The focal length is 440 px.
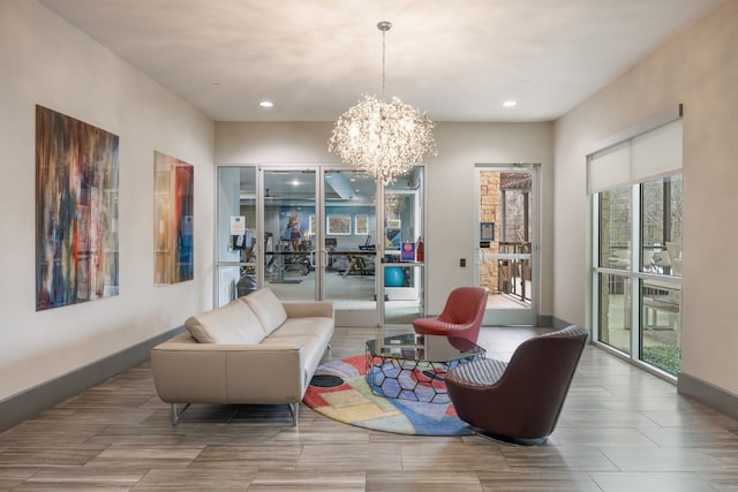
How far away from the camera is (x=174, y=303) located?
561 centimetres

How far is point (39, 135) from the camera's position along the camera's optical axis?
3.39 m

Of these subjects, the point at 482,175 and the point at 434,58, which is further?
the point at 482,175

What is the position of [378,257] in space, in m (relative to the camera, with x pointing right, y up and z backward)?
(0.16, -0.18, -7.01)

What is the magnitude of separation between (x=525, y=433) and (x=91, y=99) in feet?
15.0

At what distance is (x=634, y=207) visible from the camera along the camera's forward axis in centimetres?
484

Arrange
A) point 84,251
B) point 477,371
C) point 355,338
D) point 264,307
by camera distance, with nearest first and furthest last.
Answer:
point 477,371 < point 84,251 < point 264,307 < point 355,338

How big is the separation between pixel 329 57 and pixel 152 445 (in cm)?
372

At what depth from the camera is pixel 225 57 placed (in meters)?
4.47

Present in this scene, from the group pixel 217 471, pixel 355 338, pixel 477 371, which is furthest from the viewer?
pixel 355 338

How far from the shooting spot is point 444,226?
6.88m

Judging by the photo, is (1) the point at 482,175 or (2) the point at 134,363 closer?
(2) the point at 134,363

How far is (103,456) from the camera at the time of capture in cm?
276

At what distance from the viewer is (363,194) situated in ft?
23.3

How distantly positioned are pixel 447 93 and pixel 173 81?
3324 millimetres

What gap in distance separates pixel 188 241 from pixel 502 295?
481cm

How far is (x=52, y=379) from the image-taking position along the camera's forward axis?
3.57 metres

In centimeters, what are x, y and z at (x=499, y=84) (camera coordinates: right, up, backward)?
(155, 192, -522)

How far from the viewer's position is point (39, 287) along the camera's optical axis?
133 inches

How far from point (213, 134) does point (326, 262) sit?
2704 millimetres

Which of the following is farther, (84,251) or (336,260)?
(336,260)

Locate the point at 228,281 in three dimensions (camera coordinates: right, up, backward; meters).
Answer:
(-2.25, -0.58, -7.07)

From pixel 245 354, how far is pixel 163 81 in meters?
3.78
